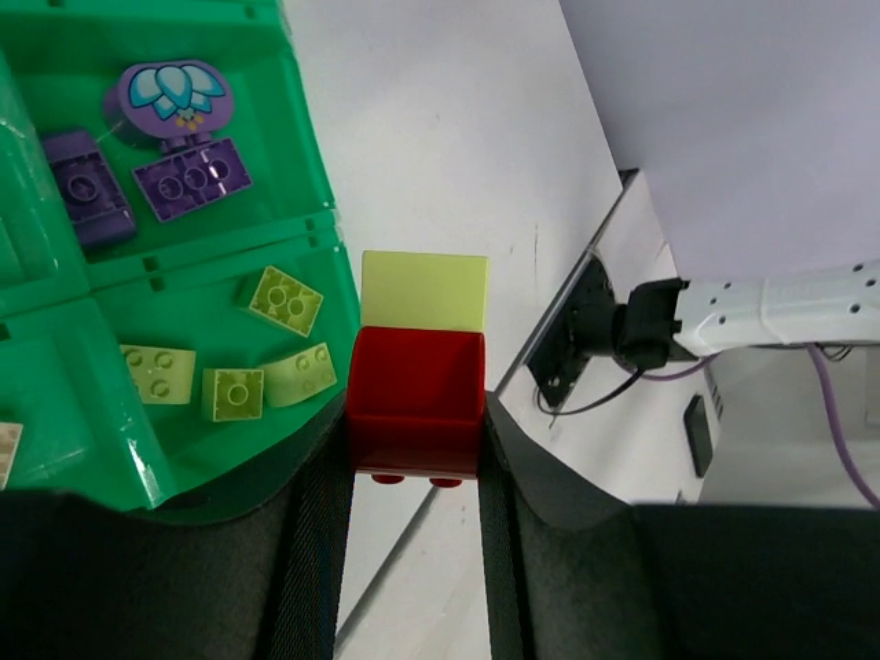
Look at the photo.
Query: which is bigger, the purple brick @ (179, 184) or the yellow lego @ (422, 292), in real life?
Result: the purple brick
Query: To get to the yellow lego @ (422, 292), which way along the depth axis does the purple brick @ (179, 184) move, closer to the camera or farther from it?
Result: closer
Query: The yellow lego @ (422, 292) stays where it is. Does the purple brick @ (179, 184) need to be moved left or right to reach it?
Result: right
Query: The purple brick @ (179, 184) stays where it is. Does the yellow lego @ (422, 292) need to move up or down in the image to get there?
Result: up
